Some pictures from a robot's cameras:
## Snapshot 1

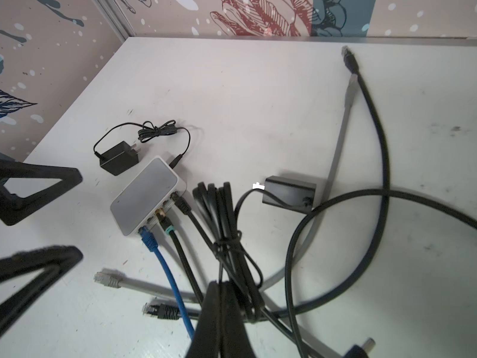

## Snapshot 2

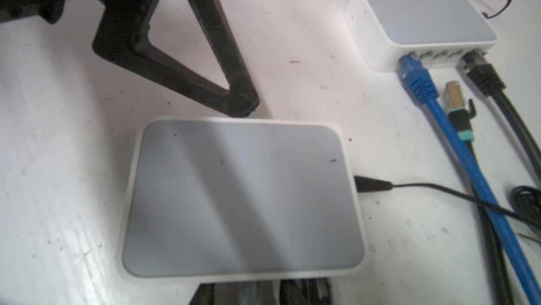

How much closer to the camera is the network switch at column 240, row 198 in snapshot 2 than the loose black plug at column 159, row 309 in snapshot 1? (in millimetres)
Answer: 127
